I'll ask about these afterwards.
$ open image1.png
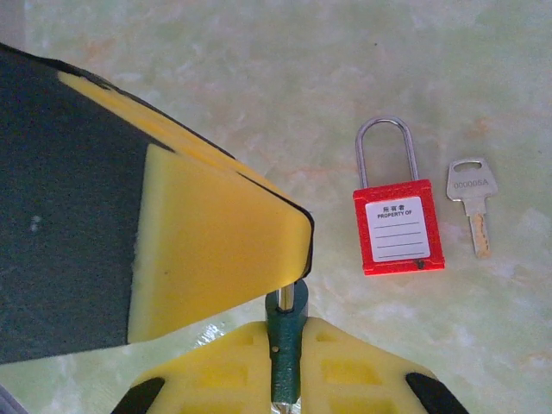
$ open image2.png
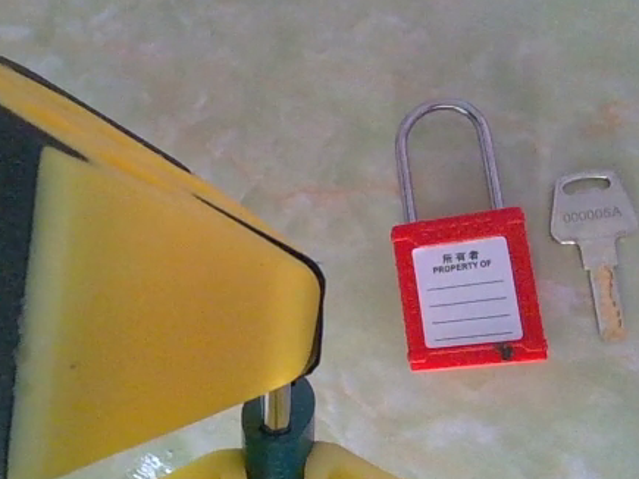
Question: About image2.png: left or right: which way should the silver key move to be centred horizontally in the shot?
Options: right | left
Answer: left

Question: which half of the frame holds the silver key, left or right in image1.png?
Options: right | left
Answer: right

